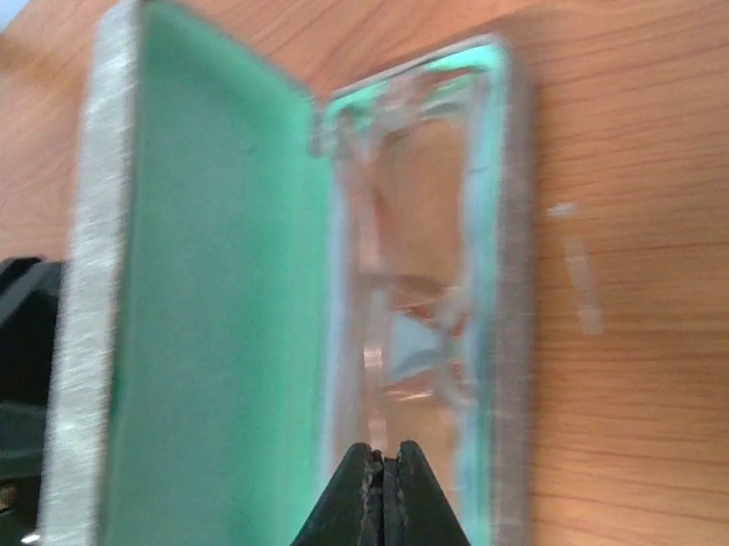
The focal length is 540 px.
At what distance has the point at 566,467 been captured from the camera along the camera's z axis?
0.399 feet

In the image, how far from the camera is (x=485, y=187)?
141mm

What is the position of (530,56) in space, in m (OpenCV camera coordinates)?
(0.045, -0.058, 0.142)

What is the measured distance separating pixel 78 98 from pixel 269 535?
35.3 cm

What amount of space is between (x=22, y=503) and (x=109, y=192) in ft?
0.34

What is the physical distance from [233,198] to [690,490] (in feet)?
0.42

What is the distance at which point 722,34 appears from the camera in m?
0.11

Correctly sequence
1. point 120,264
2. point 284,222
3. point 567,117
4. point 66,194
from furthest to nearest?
point 66,194 → point 284,222 → point 567,117 → point 120,264

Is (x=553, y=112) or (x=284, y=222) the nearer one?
(x=553, y=112)

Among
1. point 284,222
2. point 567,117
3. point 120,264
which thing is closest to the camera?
point 120,264

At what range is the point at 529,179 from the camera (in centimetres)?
13.7

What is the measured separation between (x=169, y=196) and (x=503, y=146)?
84mm

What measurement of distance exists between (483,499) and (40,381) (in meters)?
0.15

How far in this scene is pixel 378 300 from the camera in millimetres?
160

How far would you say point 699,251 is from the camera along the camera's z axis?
10.9 cm

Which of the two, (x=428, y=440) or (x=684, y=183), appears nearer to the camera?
(x=684, y=183)

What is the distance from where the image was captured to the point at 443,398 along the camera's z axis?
140mm

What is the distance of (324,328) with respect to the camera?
0.16 m

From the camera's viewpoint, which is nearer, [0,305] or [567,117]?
[567,117]

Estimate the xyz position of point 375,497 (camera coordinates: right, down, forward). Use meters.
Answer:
(0.002, 0.031, 0.073)

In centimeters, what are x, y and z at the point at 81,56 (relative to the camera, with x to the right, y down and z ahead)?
(-20.3, -15.5, 38.6)

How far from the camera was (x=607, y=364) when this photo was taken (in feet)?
0.39

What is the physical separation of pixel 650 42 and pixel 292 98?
9.8cm
